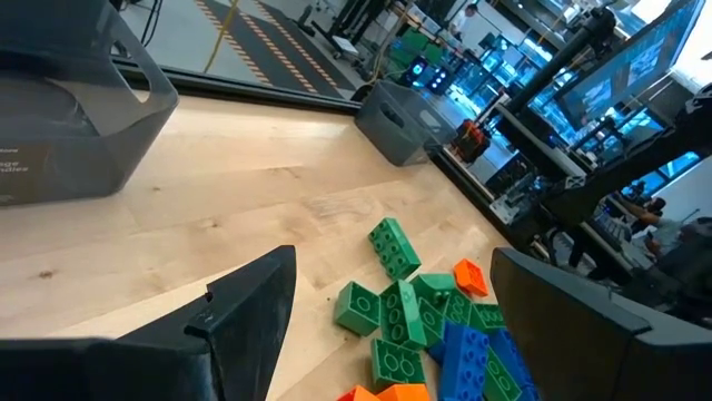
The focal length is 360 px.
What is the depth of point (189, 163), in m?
0.321
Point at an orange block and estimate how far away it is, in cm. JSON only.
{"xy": [468, 273], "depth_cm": 46.4}
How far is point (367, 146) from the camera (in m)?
0.622
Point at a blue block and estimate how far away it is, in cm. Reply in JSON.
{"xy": [465, 341], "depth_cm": 32.1}
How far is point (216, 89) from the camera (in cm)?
41.4
